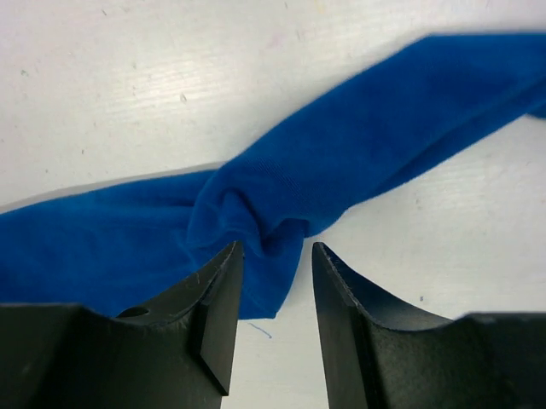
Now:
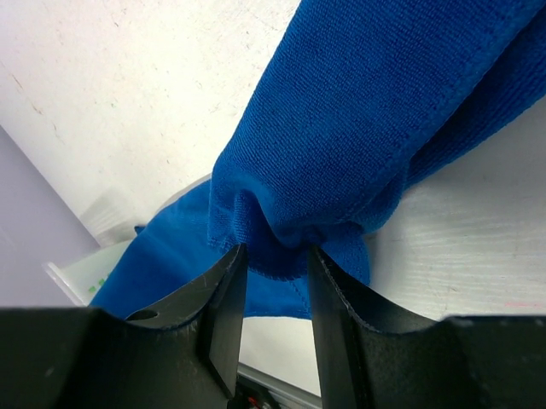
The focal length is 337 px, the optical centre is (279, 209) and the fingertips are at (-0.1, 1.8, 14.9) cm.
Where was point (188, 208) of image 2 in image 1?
[106, 202]
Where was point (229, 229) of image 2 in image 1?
[216, 226]
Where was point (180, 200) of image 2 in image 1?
[95, 194]
